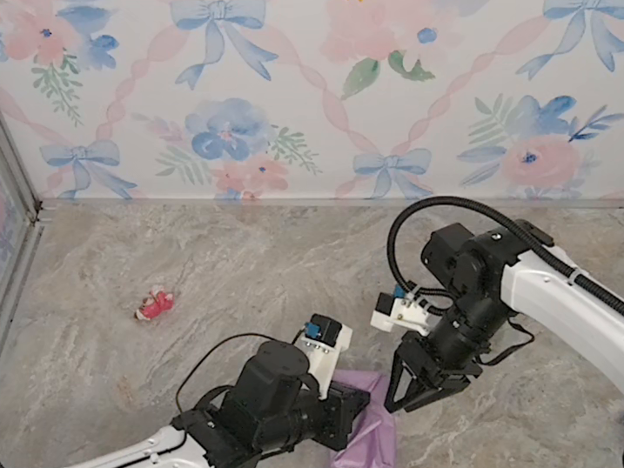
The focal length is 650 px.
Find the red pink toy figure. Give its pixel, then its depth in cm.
(156, 302), 106.2 cm
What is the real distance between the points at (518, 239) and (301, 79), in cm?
57.1
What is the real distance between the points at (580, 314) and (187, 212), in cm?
82.4
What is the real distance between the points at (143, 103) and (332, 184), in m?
0.383
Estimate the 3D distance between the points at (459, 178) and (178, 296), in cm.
58.0
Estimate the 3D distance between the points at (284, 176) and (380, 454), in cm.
63.0
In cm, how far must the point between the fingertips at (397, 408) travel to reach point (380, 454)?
6.5
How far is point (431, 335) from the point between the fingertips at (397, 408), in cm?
11.1
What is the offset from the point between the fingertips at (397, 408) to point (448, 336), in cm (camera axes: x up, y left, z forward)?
9.8, -4.9, -7.1
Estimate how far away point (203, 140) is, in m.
1.179
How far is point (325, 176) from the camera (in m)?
1.242
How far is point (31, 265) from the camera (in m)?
1.176
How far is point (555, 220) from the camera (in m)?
1.230
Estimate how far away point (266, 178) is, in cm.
124.7
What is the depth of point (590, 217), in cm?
124.6
